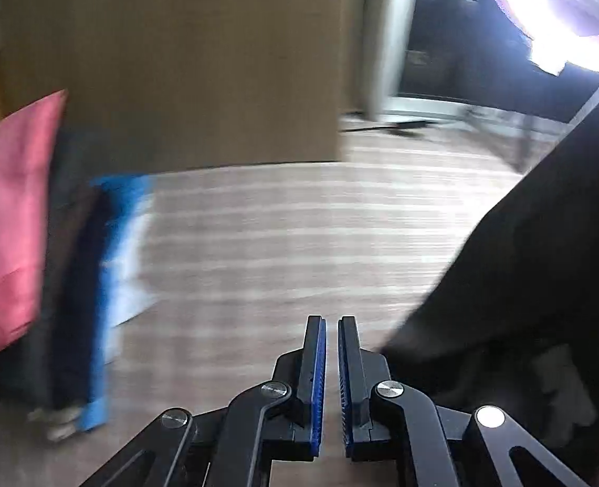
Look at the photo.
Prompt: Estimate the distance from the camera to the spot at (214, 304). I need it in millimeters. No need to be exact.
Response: 299 mm

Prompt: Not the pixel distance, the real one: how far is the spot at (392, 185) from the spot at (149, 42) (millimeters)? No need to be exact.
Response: 368 mm

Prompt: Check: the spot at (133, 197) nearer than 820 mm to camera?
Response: yes

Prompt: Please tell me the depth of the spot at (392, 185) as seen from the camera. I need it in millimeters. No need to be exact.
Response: 399 mm

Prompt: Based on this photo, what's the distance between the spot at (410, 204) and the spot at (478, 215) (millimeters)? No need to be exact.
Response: 95 mm

